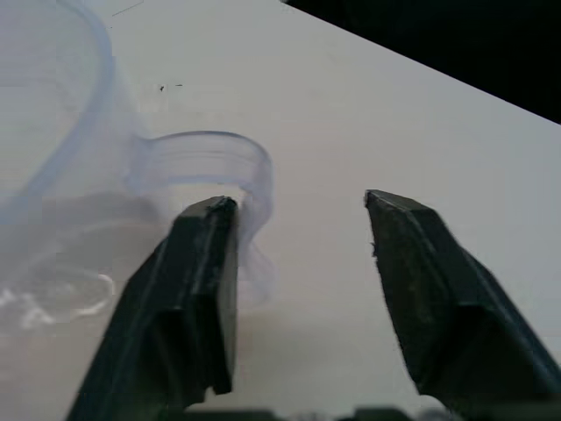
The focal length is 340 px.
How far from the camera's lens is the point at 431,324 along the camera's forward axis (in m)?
0.06

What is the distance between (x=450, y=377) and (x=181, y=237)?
0.191ft

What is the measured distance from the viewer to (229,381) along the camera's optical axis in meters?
0.07

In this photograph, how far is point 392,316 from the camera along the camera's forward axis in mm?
81

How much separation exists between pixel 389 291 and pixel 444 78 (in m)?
0.22

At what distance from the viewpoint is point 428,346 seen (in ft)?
0.21

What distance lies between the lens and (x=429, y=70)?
0.25m

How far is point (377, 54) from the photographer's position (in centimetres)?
26.3

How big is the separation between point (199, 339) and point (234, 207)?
0.03 m

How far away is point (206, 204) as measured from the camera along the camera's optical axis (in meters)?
0.08

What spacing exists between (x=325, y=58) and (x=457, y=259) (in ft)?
0.77

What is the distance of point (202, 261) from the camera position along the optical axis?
63 millimetres

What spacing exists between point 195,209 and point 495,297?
2.44 inches

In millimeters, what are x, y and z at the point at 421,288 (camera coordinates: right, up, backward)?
(27, -15, -65)

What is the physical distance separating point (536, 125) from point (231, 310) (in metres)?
0.23

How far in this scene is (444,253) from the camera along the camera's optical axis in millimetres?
63

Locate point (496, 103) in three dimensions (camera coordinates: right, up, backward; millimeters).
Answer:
(146, 71, -227)

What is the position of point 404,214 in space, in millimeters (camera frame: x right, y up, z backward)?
(27, -1, -74)
